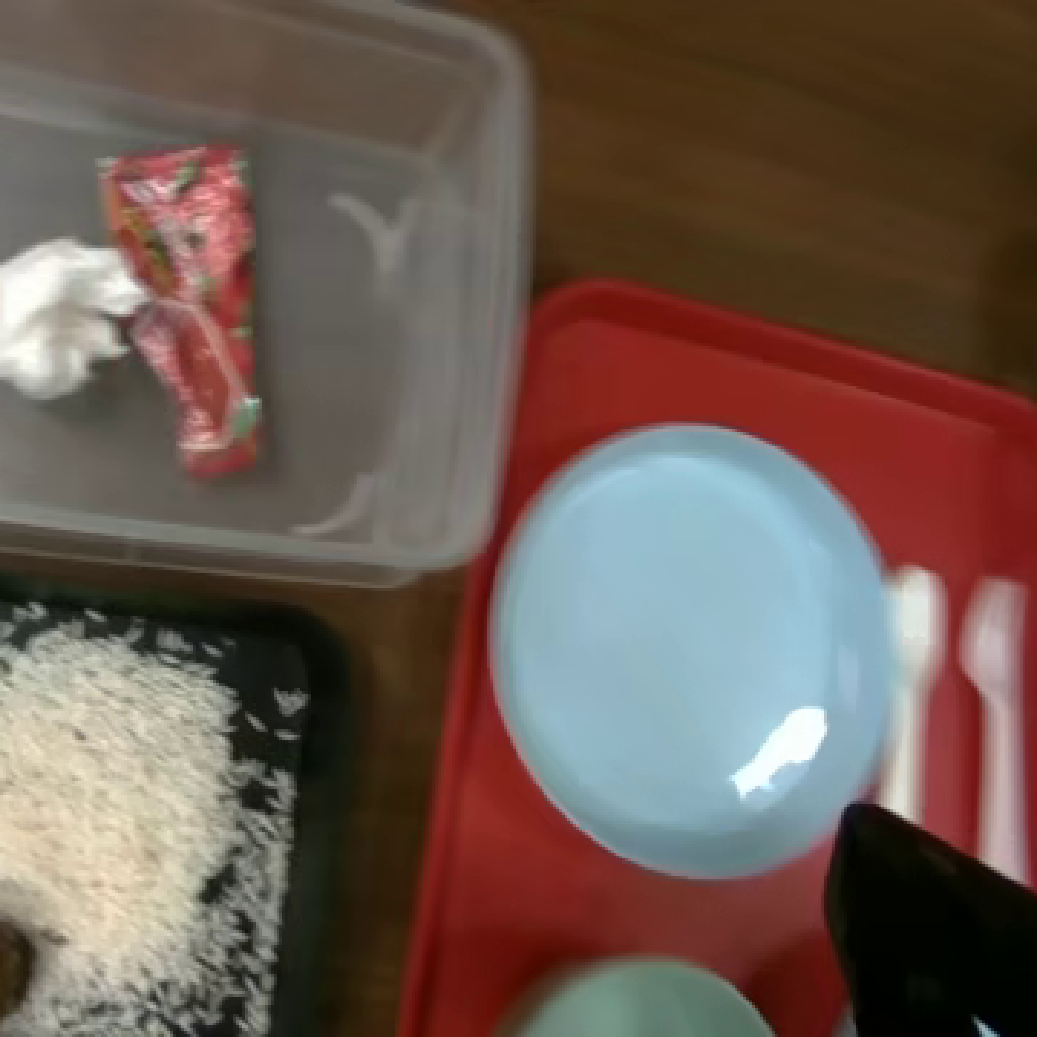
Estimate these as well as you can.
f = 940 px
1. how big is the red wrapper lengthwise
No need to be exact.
approximately 13 centimeters
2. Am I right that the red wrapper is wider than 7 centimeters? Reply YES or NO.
NO
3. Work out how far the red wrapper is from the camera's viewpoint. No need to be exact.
approximately 36 centimeters
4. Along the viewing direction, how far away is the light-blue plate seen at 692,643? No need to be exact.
approximately 40 centimeters
